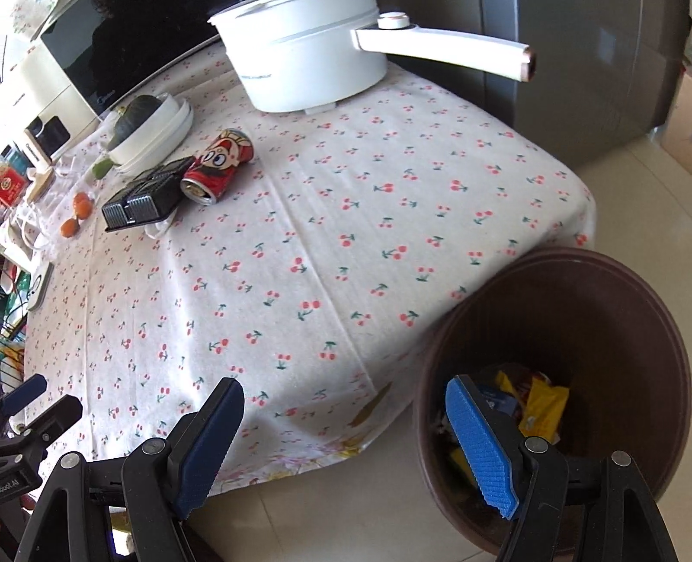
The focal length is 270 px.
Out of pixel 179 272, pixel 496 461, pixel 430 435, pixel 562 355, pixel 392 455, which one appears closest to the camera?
pixel 496 461

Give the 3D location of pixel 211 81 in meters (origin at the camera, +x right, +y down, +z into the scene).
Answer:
(-0.266, -0.408, 0.465)

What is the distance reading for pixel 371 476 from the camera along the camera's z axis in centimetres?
41.8

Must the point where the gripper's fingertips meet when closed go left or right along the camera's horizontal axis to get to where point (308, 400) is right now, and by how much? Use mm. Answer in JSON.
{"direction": "left", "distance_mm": 28}

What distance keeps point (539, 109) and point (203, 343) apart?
1.843ft

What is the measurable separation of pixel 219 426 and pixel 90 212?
606mm

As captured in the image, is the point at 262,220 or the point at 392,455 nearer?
the point at 262,220

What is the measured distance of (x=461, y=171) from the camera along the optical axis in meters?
0.255

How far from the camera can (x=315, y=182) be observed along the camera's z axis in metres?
0.292

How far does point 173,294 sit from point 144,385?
0.095 metres

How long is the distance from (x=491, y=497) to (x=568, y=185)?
0.275 metres

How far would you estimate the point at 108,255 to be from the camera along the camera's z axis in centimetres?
35.7

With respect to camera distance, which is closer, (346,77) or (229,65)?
(346,77)

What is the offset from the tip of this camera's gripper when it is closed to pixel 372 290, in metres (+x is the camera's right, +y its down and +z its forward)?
(0.017, -0.036, 0.087)

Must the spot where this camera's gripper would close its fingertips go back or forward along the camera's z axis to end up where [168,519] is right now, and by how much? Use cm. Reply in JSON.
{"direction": "back", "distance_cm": 8.5}

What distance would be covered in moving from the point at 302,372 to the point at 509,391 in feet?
1.020

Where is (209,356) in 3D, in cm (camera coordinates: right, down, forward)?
(-10.8, 5.2, 22.2)

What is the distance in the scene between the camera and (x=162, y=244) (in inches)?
12.67

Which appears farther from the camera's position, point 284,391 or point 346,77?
point 346,77

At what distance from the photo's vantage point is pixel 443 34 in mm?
225

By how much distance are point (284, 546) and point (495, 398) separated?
1.368 ft

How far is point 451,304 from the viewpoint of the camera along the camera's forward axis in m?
0.203

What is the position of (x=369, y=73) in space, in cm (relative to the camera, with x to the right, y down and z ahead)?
(3.1, -28.9, 34.2)

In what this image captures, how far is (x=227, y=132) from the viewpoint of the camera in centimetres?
30.7

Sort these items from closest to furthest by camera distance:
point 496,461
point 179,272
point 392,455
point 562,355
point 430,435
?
1. point 496,461
2. point 430,435
3. point 179,272
4. point 562,355
5. point 392,455

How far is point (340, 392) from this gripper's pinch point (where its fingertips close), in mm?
99

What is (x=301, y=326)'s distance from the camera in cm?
21.6
